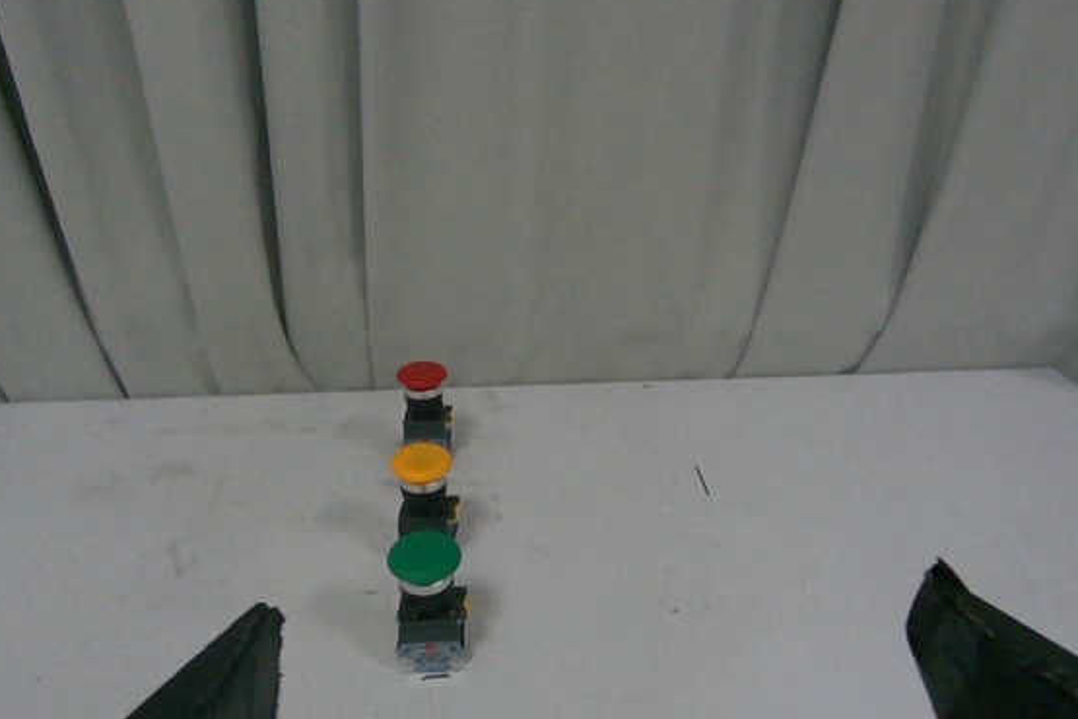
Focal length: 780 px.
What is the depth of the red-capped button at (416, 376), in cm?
58.5
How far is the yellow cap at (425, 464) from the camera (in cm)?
47.1
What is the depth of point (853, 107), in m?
0.56
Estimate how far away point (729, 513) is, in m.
0.55
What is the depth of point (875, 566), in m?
0.50
